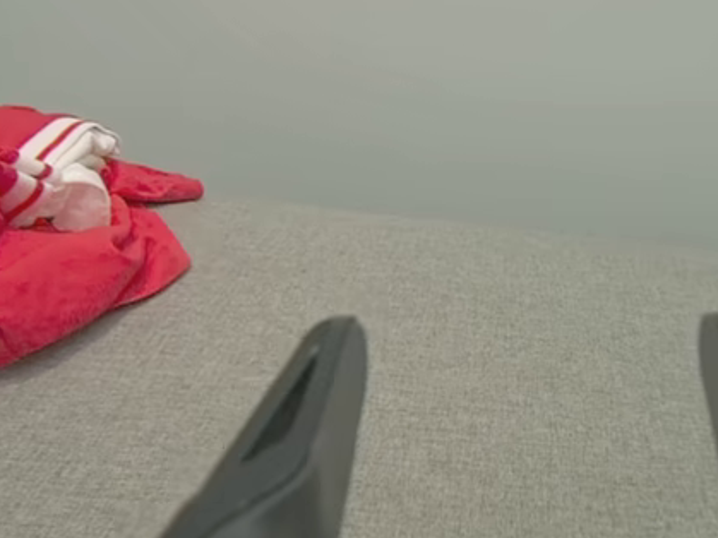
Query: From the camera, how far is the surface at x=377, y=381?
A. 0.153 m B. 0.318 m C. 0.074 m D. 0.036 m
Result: B.
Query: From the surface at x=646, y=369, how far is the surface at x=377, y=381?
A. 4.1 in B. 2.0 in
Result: A.
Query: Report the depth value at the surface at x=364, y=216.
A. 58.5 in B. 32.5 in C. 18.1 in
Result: C.
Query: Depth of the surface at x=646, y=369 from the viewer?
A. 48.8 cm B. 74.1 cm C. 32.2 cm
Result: C.
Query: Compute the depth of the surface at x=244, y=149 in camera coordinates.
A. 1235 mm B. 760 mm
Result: B.
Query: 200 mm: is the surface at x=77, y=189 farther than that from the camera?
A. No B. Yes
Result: B.
